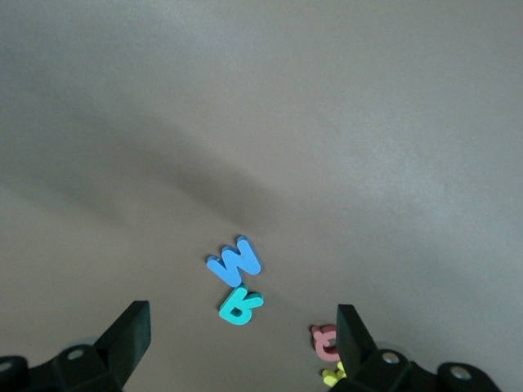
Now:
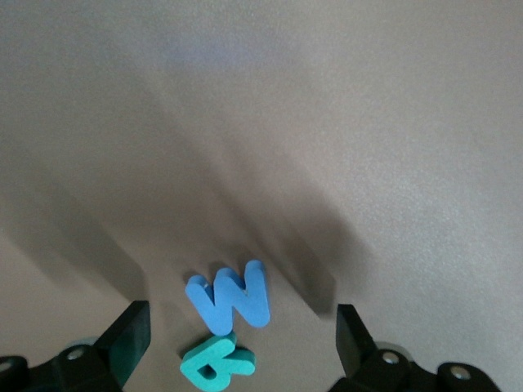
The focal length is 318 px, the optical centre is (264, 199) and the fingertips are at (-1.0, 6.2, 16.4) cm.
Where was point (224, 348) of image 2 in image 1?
[240, 294]
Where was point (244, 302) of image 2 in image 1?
[243, 262]
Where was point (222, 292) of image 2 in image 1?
[228, 260]
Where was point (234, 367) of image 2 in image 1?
[251, 304]
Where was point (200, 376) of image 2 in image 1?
[233, 316]
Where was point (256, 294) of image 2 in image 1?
[248, 255]
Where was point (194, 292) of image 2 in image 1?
[212, 265]
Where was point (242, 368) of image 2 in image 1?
[255, 303]
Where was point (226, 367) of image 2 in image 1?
[246, 305]
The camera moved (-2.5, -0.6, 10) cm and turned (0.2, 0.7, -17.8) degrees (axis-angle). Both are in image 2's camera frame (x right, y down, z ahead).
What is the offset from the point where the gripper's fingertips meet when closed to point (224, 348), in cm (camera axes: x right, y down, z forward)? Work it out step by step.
Match in image 1: (240, 294)
Lens distortion: small
Without the rotation = (240, 294) rotated by (-0.2, -0.7, 17.8) degrees = (208, 283)
Shift in y = 283 - 348 = -65 px
Pixels from centre = 283 - 199 = 84 px
Depth = (focal length × move down - pixels from centre × move ahead) / shift = (318 × (-0.6) - 84 × 10) / (-65) = (-190.8 - 840) / (-65) = -1030.8 / (-65) = 15.9 cm
Right of the camera = (x - centre x) × depth / focal length = (224 - 264) × 15.9 / 318 = -2.0 cm
Down from the camera = (y - centre y) × depth / focal length = (348 - 199) × 15.9 / 318 = 7.4 cm
Offset = (right, down, depth) - fingertips = (-2.0, 7.4, 15.9) - (-1.0, 6.2, 16.4) = (-1.0, 1.2, -0.5) cm
Between the fingers? maybe
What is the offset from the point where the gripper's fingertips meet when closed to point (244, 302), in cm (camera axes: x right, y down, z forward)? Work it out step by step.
Match in image 1: (243, 262)
Lens distortion: small
Without the rotation = (243, 262) rotated by (-0.2, -0.7, 17.8) degrees = (221, 253)
Shift in y = 253 - 302 = -49 px
Pixels from centre = 253 - 199 = 54 px
Depth = (focal length × move down - pixels from centre × move ahead) / shift = (318 × (-0.6) - 54 × 10) / (-49) = (-190.8 - 540) / (-49) = -730.8 / (-49) = 14.9 cm
Right of the camera = (x - centre x) × depth / focal length = (244 - 264) × 14.9 / 318 = -0.9 cm
Down from the camera = (y - centre y) × depth / focal length = (302 - 199) × 14.9 / 318 = 4.8 cm
Offset = (right, down, depth) - fingertips = (-0.9, 4.8, 14.9) - (-1.0, 6.2, 16.4) = (0.1, -1.4, -1.5) cm
Between the fingers? maybe
